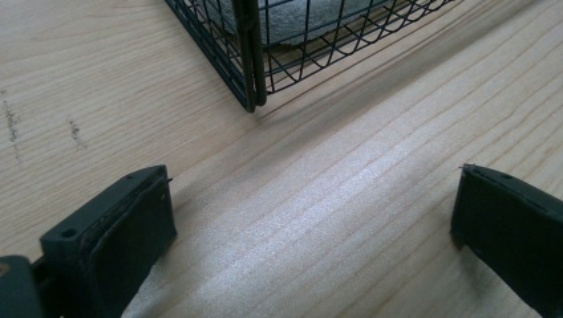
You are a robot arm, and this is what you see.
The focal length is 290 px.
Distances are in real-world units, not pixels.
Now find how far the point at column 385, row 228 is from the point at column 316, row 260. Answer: 26 millimetres
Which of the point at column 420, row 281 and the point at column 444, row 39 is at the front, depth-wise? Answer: the point at column 420, row 281
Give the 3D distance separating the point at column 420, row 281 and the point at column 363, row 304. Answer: 20 millimetres
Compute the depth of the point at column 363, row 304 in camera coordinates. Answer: 87 millimetres
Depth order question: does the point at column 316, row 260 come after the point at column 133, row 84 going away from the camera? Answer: nope
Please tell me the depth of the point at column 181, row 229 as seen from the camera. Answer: 97 millimetres
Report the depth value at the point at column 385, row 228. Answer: 97 millimetres
